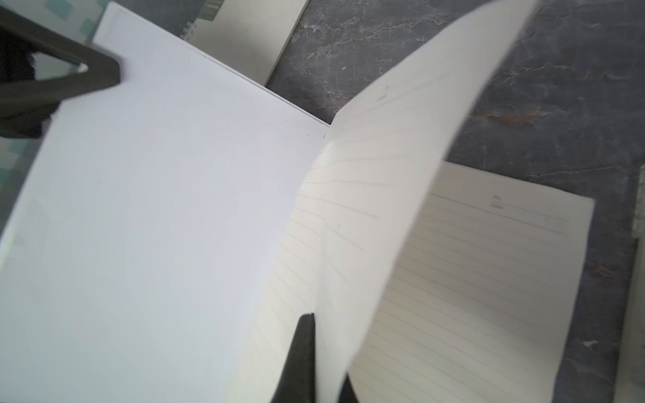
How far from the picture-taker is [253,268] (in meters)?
0.206

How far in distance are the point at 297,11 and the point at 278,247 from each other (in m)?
0.257

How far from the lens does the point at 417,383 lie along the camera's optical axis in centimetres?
17.8

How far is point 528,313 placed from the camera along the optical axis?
16.5cm

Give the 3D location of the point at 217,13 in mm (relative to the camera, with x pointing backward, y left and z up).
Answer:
(-334, 147, 244)

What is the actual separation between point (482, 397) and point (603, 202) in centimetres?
14.2

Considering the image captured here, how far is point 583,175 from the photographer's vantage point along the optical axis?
176 mm

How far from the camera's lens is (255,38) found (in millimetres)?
299

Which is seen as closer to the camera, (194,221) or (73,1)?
(194,221)

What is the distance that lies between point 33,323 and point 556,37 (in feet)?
1.419

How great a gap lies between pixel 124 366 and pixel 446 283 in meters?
0.245

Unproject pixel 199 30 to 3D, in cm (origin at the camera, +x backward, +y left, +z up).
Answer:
(-33.7, 17.4, 22.4)

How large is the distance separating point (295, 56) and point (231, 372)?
29.7cm

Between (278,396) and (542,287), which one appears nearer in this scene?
(278,396)

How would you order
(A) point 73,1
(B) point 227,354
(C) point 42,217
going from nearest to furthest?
(C) point 42,217 < (B) point 227,354 < (A) point 73,1

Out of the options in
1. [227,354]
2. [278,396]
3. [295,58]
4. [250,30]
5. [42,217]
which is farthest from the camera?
[250,30]

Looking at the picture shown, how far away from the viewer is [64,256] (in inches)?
6.48

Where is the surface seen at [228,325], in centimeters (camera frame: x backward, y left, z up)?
(-20.3, 7.7, -9.4)

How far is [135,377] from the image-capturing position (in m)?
0.186

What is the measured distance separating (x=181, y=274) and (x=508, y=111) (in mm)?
281

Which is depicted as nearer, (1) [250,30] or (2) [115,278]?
(2) [115,278]

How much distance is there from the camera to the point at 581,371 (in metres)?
0.155

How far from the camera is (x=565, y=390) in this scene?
0.155 m
